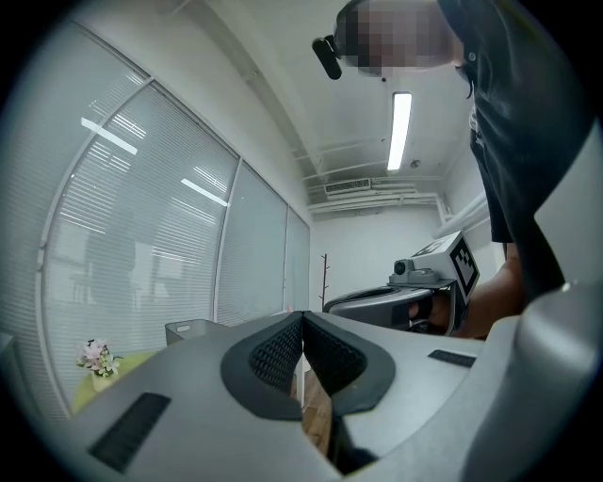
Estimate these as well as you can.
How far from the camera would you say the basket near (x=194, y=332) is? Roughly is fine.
0.6 m.
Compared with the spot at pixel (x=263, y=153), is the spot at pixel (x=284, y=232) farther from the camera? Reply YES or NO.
YES.
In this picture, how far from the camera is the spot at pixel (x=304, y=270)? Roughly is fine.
2.7 m.
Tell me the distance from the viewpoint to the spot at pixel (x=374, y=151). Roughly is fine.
2.2 m.
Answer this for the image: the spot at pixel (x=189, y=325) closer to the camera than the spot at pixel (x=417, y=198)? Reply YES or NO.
YES.
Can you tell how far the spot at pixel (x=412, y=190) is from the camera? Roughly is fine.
2.3 m.
